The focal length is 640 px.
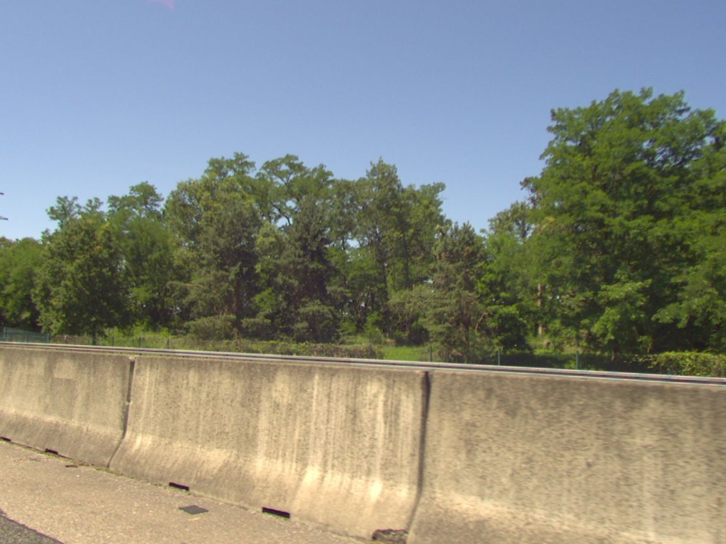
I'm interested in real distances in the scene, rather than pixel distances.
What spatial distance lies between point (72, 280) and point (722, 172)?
5843 cm

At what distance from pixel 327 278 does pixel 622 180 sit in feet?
105

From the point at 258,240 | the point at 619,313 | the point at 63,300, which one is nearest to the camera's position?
the point at 619,313

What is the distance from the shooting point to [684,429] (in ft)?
11.4

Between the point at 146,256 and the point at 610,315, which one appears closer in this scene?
the point at 610,315

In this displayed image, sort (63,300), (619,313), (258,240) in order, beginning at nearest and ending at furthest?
(619,313) < (63,300) < (258,240)

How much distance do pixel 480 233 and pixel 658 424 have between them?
65464 millimetres

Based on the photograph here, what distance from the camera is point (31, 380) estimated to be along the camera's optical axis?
24.8 feet

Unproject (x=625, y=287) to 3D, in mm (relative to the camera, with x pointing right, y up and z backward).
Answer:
(24917, -1502, -64089)

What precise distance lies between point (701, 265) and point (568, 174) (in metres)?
13.8

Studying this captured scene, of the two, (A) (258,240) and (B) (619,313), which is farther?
(A) (258,240)

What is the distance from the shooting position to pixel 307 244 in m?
63.5

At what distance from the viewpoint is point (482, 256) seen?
64346 mm

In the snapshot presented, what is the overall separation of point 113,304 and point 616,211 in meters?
47.7

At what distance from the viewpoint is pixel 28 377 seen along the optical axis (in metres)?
7.61

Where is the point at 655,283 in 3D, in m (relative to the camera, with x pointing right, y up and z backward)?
(24.24, -1.07, -56.14)

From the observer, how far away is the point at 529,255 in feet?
204

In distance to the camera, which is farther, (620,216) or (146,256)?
(146,256)

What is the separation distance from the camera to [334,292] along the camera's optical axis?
202ft

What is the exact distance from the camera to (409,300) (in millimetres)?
72164

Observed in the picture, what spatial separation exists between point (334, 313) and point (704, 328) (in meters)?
31.4

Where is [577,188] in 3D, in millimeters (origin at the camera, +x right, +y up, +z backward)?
(17979, 6797, -56970)

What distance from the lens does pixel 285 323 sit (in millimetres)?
63377
